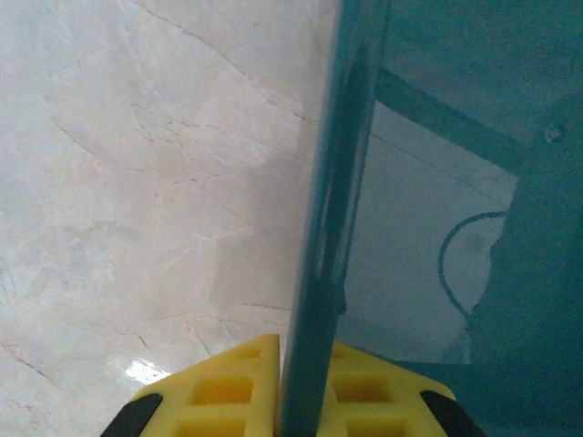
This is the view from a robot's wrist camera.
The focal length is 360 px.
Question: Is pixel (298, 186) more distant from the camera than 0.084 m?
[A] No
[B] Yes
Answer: B

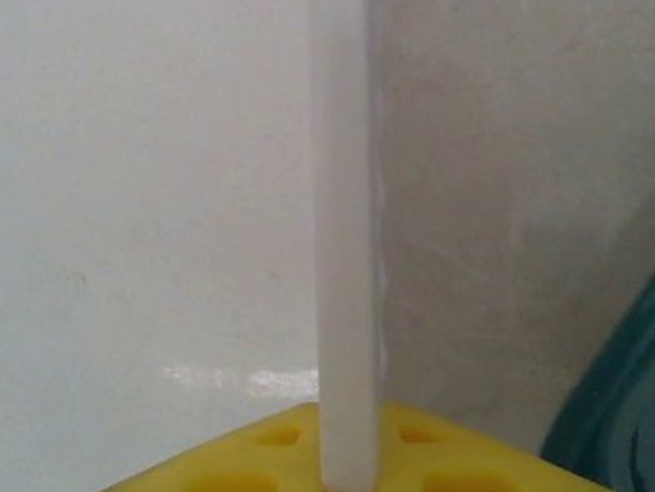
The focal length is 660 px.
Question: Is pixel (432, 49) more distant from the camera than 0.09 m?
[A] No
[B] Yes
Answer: B

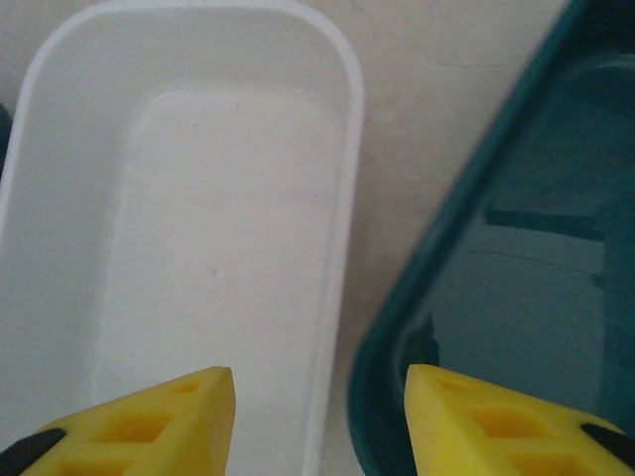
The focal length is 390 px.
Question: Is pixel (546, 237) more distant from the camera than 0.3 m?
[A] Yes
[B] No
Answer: B

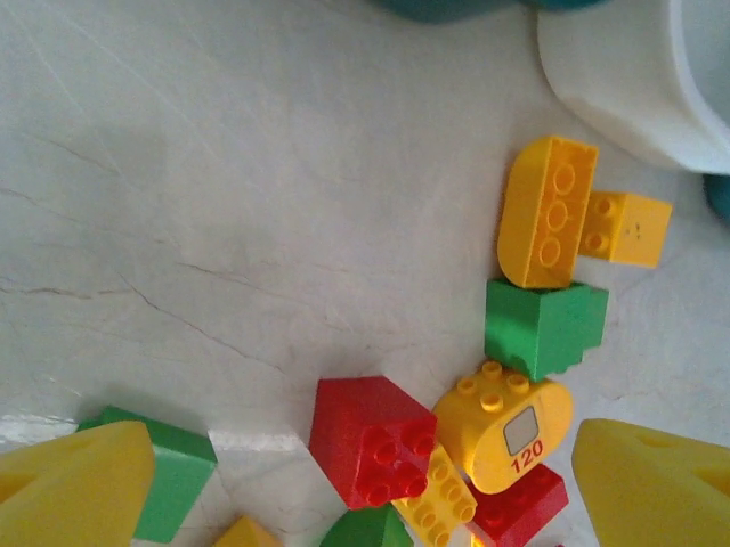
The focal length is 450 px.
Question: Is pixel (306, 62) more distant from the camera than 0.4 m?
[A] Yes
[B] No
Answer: B

